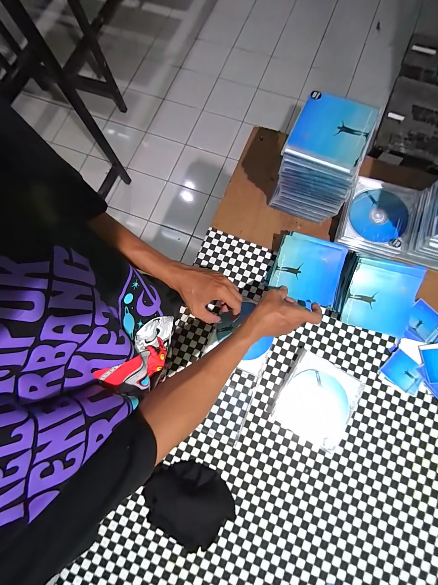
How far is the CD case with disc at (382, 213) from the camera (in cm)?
46.1
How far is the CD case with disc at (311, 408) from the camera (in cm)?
42.6
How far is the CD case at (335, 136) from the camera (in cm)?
37.2
